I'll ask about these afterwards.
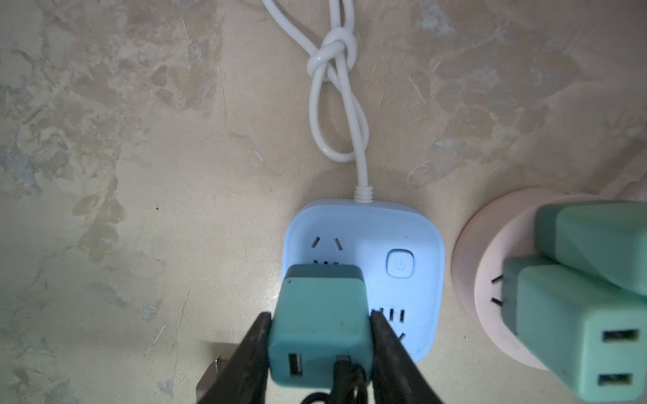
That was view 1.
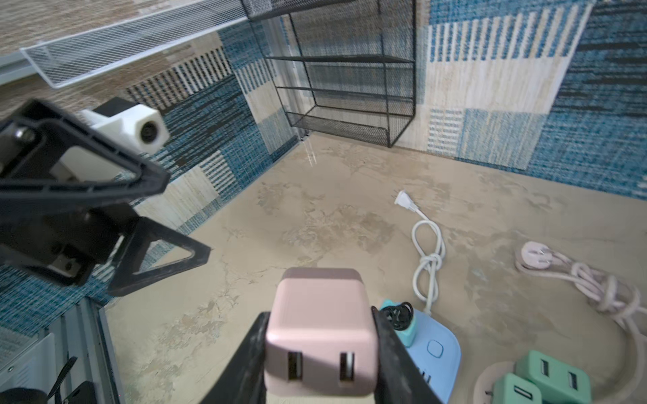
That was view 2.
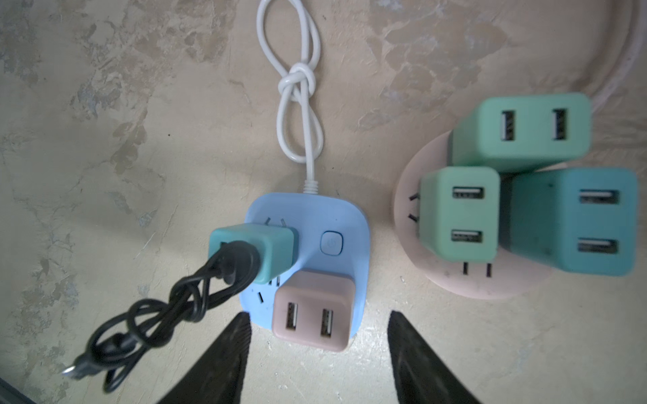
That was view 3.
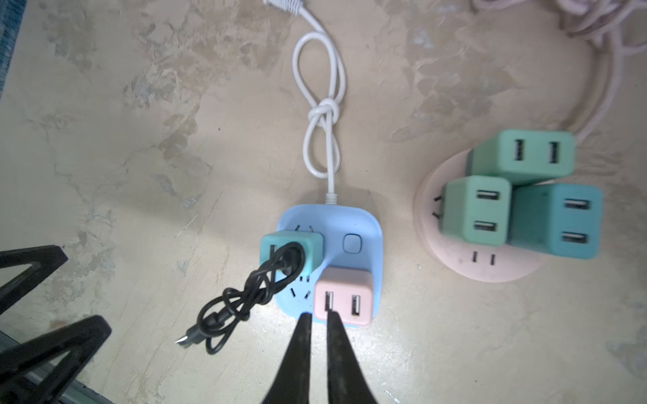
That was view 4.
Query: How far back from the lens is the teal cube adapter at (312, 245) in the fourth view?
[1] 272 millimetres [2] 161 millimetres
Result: 2
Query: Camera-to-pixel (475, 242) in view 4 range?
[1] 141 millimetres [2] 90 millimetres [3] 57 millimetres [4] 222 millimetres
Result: 1
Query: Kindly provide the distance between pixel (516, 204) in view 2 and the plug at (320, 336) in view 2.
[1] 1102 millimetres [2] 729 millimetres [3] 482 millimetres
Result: 3
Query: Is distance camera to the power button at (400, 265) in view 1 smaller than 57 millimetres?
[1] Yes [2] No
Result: 2
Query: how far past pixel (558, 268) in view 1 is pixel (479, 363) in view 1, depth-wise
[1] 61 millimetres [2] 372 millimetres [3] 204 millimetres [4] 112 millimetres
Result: 1
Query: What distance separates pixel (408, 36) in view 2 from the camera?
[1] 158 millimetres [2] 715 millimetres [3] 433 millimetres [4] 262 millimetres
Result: 3
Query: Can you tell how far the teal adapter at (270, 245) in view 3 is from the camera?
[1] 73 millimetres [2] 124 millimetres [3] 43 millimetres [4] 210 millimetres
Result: 2
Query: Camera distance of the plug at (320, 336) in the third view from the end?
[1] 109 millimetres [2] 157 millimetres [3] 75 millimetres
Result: 3
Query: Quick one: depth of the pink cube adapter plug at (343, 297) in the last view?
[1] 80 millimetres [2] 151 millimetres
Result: 2
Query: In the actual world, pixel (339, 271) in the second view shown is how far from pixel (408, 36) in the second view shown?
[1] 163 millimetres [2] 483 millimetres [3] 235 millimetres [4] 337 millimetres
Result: 2
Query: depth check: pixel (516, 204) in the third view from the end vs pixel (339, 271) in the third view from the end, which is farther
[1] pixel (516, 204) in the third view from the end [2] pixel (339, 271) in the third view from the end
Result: 1
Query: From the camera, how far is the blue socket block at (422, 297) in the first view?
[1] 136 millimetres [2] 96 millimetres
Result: 1
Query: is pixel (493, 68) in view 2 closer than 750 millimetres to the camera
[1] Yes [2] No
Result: 1
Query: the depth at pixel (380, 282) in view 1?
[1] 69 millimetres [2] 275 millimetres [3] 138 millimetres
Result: 3
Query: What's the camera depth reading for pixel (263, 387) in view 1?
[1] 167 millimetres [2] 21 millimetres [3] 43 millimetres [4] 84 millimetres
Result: 4
